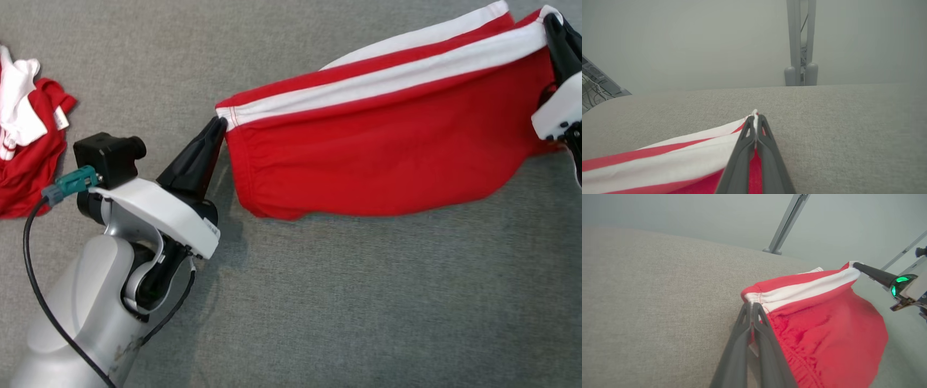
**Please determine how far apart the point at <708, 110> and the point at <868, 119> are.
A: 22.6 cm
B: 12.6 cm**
A

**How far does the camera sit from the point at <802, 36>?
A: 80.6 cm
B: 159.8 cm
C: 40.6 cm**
C

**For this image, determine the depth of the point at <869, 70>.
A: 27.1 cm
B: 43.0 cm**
B

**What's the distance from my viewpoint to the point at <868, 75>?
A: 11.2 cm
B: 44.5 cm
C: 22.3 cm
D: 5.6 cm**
B

